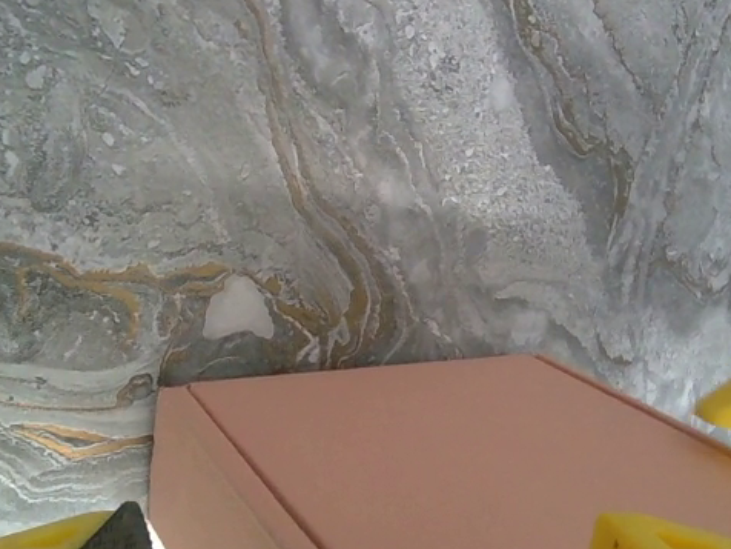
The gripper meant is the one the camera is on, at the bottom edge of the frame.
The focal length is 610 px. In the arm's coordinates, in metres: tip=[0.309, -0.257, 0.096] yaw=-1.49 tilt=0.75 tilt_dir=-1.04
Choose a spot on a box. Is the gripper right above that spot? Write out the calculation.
Box: at (366, 525)
Going straight down, the gripper lands at: (290, 499)
Gap right in the picture ≈ 0.011 m
Gap up in the picture ≈ -0.005 m
Picture right, in the arm's axes = (cos(yaw), sin(yaw)) = (cos(-1.49), sin(-1.49)) = (0.081, -0.997)
Picture up, in the arm's axes = (-sin(yaw), cos(yaw)) = (0.997, 0.081)
Move = gap right * picture right + gap up * picture up = 0.011 * (0.081, -0.997) + (-0.005) * (0.997, 0.081) = (-0.004, -0.011) m
Target = tip + move = (0.309, -0.257) + (-0.004, -0.011) = (0.305, -0.268) m
Length of the move = sqrt((-0.004)^2 + (-0.011)^2) = 0.012 m
Lined up (within 0.02 m)? 0.012 < 0.02, so yes
